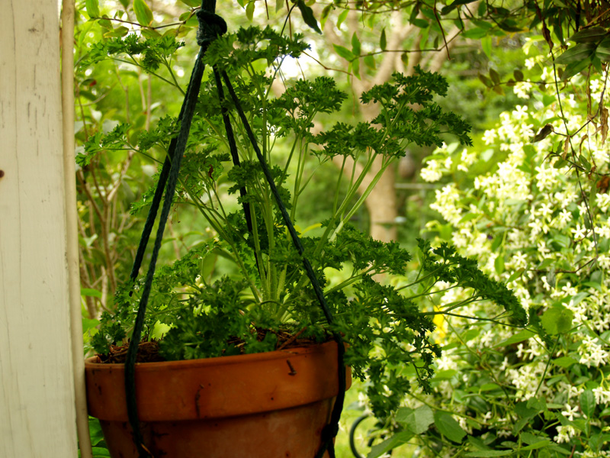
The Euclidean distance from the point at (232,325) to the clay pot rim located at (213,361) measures 1.7 in.
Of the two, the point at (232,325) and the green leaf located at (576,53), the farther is the green leaf located at (576,53).
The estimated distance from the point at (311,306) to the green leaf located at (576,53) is 17.5 in.
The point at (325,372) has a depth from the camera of 29.5 in.
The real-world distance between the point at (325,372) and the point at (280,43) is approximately 13.3 in.
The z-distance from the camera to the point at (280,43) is 29.5 in.
